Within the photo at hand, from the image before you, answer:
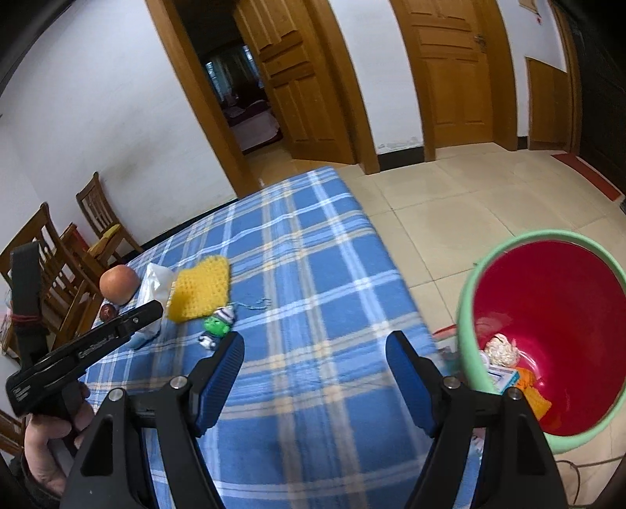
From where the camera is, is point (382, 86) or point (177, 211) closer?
point (382, 86)

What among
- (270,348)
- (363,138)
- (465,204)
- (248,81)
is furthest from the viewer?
(248,81)

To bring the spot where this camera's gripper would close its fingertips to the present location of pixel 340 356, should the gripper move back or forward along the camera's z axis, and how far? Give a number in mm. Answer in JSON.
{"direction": "forward", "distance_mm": 39}

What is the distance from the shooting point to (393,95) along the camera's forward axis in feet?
3.652

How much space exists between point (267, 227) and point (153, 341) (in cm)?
21.3

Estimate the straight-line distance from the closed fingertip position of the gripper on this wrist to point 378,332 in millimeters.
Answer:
64

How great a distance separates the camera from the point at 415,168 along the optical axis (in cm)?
140.0

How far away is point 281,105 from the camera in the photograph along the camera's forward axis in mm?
1706

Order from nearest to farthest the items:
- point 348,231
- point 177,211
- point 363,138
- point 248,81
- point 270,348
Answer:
point 270,348, point 348,231, point 363,138, point 177,211, point 248,81

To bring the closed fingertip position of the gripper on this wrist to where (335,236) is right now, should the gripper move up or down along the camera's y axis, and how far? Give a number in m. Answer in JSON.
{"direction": "up", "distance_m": 0.075}

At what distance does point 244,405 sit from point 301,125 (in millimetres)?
2082

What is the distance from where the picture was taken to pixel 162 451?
1.64 inches

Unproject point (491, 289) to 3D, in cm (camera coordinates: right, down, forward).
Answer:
(21.4, 2.1, 23.1)

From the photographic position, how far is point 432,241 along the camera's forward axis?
0.948 m

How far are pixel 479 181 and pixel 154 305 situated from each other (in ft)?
5.258

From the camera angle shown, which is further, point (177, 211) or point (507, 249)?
point (177, 211)

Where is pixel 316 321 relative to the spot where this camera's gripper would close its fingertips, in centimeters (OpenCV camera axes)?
(0.1, 0.4, 6.7)

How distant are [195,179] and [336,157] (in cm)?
108.4

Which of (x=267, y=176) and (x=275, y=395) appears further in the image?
(x=267, y=176)

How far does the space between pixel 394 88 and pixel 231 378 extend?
5.267ft

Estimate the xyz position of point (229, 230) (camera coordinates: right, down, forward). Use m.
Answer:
(-0.130, -0.063, 0.350)

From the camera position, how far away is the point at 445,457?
42 millimetres

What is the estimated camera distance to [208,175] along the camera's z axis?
4.639 ft

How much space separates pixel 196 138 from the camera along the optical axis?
1.216m

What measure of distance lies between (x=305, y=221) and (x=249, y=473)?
0.275m

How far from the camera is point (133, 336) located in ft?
0.765

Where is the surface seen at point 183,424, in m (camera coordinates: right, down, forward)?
(-0.039, 0.046, 0.054)
